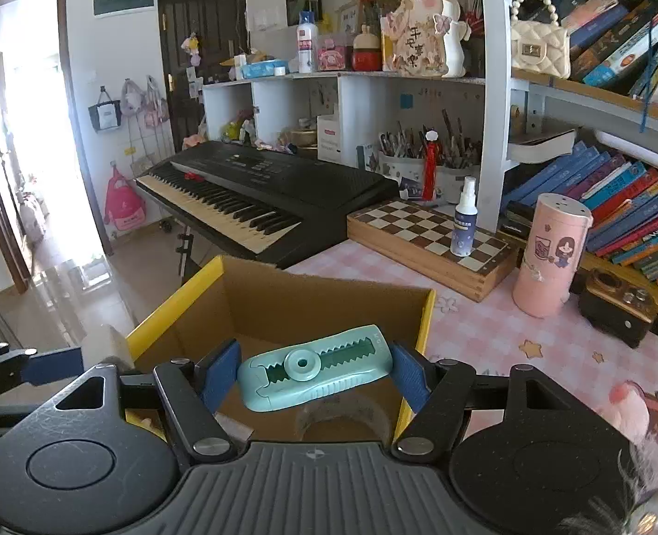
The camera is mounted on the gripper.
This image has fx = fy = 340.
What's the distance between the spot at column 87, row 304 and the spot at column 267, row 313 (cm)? Approximately 188.2 centimetres.
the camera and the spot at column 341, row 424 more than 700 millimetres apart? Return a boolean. false
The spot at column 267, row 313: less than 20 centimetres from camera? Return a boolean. false
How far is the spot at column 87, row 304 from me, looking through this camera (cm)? The depth is 168.2 centimetres.
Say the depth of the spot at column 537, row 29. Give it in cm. That's 35.7 centimetres.
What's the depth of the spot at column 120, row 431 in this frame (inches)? About 2.0 inches.
